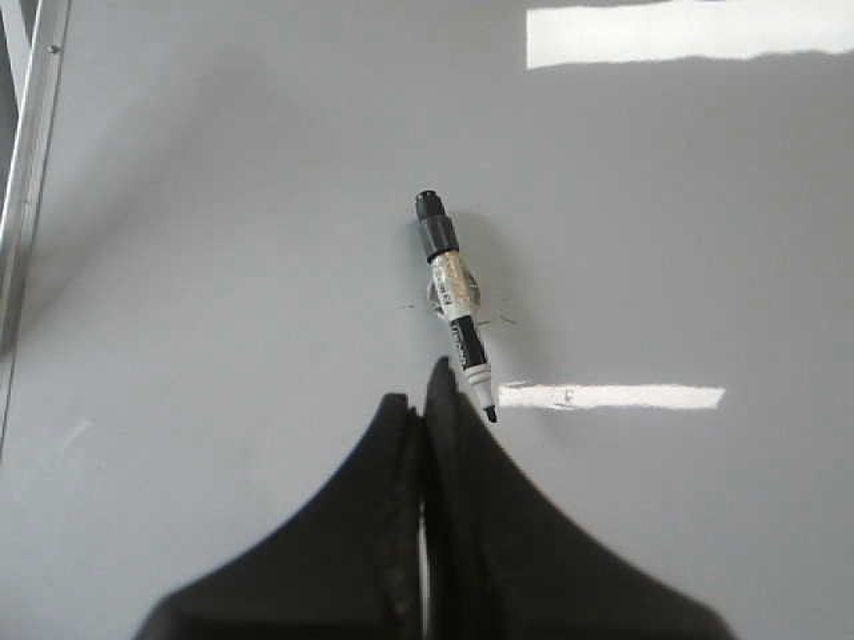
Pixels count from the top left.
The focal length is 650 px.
[request] real length of the marker pen at (441, 243)?
a: 5 inches b: 11 inches c: 2 inches d: 1 inch
[reply] a
[request] Before the grasp: does the marker pen at (441, 243) fit within a 2 inches grip aperture?
a: No b: Yes
[reply] b
